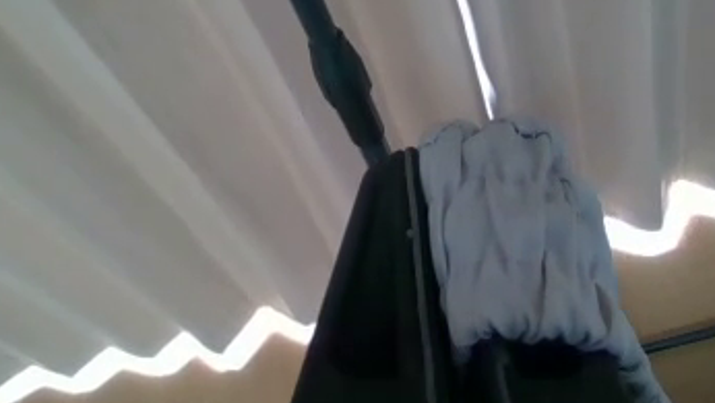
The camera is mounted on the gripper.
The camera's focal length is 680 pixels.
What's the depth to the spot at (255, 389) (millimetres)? 1341 millimetres
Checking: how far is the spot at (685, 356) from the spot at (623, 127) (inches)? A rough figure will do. 16 inches
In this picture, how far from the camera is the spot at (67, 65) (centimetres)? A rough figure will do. 80 centimetres
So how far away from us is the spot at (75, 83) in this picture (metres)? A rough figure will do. 0.83 metres
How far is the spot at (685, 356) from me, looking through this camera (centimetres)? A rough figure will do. 110 centimetres
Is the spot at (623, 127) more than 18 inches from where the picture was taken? Yes
